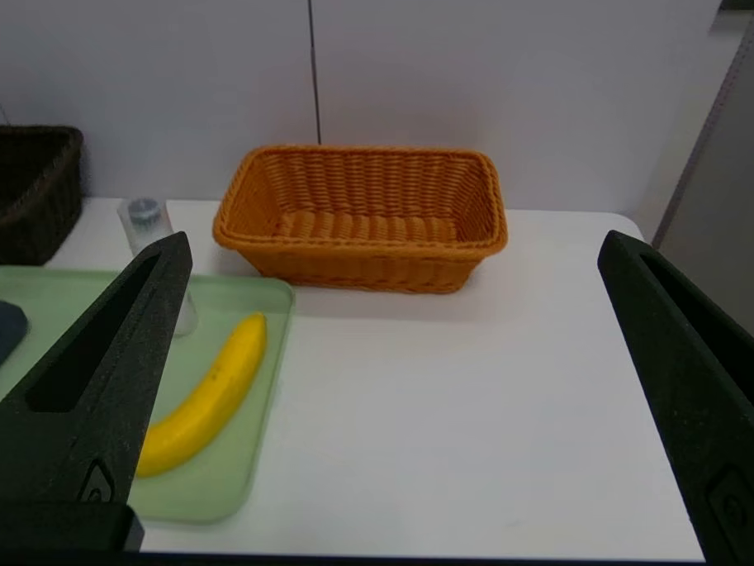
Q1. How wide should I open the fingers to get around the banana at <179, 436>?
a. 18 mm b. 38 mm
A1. b

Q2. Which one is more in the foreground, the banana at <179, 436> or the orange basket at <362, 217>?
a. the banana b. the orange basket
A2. a

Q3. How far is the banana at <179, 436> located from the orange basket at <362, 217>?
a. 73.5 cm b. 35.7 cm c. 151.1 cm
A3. b

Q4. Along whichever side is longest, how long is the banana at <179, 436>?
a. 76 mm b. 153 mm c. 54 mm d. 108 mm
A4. b

